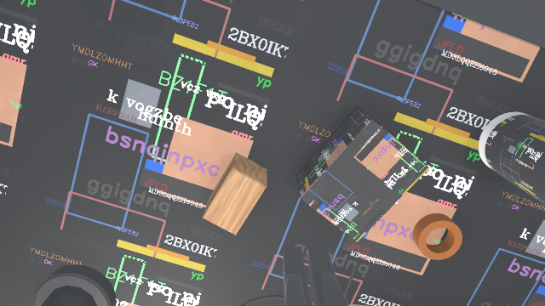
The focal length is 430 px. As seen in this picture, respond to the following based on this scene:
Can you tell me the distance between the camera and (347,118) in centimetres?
45.2

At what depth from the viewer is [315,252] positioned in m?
0.125

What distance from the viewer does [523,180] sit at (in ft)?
1.275

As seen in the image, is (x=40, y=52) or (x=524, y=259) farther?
(x=524, y=259)

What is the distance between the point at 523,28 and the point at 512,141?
18.23 inches

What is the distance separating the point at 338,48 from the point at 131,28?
0.686ft

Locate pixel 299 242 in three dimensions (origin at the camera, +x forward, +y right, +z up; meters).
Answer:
(0.502, 0.031, -0.105)

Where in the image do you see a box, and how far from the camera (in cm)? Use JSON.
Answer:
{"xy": [358, 174], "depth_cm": 40.5}

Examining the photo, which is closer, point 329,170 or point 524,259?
point 329,170

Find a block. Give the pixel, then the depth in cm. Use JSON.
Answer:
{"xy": [236, 194], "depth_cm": 42.5}

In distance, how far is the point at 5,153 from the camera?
46.7 cm

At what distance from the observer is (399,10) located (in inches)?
16.80

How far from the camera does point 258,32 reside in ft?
1.417

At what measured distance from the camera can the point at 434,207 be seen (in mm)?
490

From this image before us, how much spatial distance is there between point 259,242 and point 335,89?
0.196 m

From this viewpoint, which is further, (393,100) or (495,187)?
(495,187)

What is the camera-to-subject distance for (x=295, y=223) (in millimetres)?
494

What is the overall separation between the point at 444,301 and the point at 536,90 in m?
0.268

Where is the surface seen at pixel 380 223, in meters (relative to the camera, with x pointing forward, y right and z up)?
(0.495, 0.124, -0.082)
